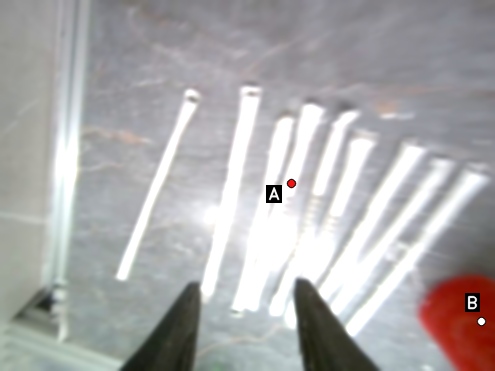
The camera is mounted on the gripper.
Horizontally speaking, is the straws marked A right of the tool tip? yep
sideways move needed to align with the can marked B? 8.5 in to the right
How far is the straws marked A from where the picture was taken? 8.2 in
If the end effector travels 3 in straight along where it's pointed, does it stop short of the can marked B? nope
